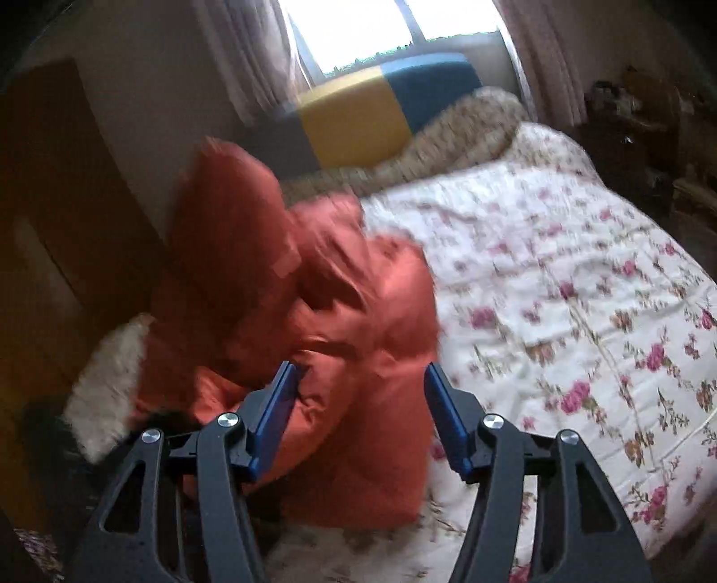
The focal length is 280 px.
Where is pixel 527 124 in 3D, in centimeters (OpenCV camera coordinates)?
(60.2, -62.7, 69.3)

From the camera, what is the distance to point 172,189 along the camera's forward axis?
1354 mm

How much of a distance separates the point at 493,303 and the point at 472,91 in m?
1.06

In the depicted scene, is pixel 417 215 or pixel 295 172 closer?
pixel 417 215

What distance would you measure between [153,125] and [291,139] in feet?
3.48

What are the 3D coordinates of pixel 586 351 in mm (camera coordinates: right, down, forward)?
(187, 42, 165)

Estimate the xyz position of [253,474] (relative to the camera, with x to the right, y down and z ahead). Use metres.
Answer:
(-0.028, 0.047, 0.060)

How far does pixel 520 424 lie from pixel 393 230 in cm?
34.2

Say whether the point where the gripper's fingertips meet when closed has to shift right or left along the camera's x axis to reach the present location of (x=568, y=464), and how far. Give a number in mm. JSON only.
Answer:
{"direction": "right", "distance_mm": 57}

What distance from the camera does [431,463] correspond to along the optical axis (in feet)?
0.53

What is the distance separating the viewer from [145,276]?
1.42m

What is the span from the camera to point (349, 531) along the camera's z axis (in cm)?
13.9

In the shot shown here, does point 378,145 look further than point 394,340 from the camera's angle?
Yes

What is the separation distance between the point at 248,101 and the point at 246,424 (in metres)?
1.39

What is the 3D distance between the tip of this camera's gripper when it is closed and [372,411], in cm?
3.2

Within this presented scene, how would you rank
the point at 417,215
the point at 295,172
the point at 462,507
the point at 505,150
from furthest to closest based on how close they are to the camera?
the point at 295,172 → the point at 505,150 → the point at 417,215 → the point at 462,507

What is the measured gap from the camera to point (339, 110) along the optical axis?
87.8 centimetres

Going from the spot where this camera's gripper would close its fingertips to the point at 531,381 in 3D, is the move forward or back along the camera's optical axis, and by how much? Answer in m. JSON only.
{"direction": "forward", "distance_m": 0.045}

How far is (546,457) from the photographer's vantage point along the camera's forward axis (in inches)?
2.28

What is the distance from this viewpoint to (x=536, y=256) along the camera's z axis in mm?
271

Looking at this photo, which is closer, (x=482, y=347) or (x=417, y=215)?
(x=482, y=347)

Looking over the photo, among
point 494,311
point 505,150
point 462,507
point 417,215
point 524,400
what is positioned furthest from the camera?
point 505,150

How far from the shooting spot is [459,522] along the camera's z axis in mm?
121

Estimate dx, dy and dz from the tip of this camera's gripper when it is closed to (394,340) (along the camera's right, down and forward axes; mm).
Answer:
(21, -12, 37)

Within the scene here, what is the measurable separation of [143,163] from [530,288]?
2.04 metres

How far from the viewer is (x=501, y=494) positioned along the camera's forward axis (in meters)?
0.04

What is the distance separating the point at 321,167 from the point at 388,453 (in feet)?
3.45
